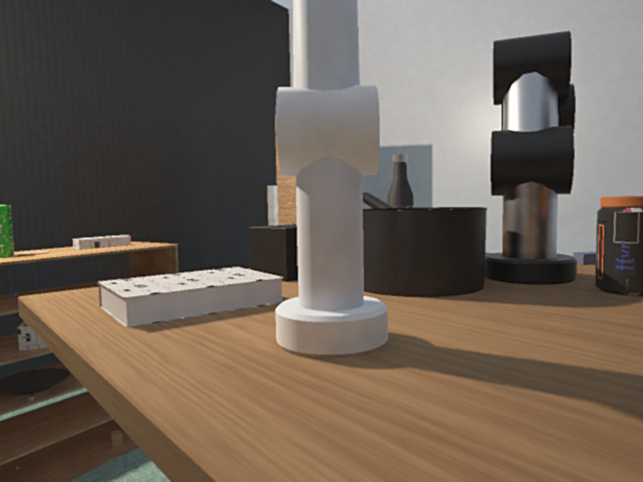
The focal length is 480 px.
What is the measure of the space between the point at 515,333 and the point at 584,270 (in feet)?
1.526

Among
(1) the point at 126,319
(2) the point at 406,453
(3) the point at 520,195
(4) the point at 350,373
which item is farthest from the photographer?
(3) the point at 520,195

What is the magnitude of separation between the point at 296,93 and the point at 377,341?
0.219 meters

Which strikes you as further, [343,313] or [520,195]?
[520,195]

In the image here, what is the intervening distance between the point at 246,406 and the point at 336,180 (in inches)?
7.59

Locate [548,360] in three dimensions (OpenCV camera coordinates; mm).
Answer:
(178, 94, 378)

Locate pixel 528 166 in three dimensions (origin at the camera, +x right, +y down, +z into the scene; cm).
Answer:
(30.5, -11.0, 70.9)

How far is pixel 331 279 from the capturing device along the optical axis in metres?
0.408

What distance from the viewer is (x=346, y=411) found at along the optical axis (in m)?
0.295

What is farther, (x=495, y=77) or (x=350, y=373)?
(x=495, y=77)

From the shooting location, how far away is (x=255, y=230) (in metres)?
0.824

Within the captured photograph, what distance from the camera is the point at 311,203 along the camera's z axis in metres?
0.407

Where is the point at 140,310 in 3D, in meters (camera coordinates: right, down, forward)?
(-0.195, 0.075, 0.517)

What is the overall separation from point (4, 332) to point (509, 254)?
2506 mm

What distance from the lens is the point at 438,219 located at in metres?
0.622

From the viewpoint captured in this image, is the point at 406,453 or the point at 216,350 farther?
the point at 216,350

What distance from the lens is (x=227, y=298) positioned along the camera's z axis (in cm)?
57.5

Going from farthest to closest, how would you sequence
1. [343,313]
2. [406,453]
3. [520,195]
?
[520,195], [343,313], [406,453]

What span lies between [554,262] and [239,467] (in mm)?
605

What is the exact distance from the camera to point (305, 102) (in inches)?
15.48

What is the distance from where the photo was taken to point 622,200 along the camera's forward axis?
2.000ft

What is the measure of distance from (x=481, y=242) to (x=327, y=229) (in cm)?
33.6

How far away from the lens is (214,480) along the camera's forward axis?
0.228m
